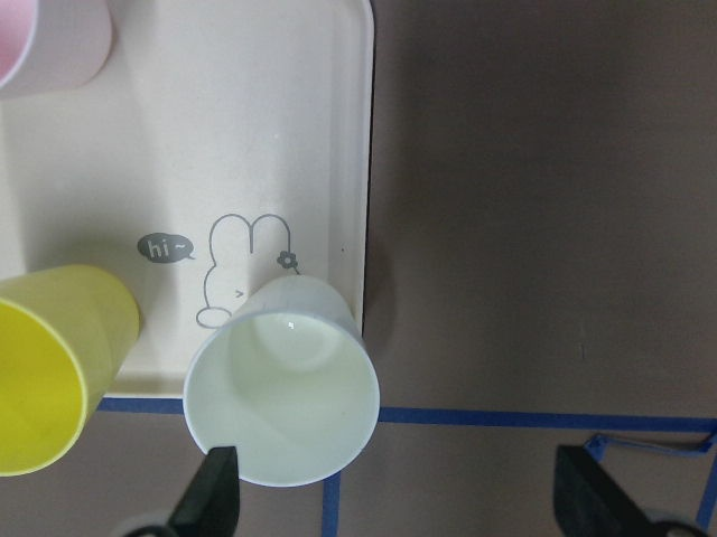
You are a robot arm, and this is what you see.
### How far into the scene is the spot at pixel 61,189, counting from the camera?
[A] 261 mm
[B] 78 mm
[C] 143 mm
[A] 261 mm

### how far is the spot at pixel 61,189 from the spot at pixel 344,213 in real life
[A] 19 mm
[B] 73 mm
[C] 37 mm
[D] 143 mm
[D] 143 mm

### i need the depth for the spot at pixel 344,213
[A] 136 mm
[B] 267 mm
[B] 267 mm

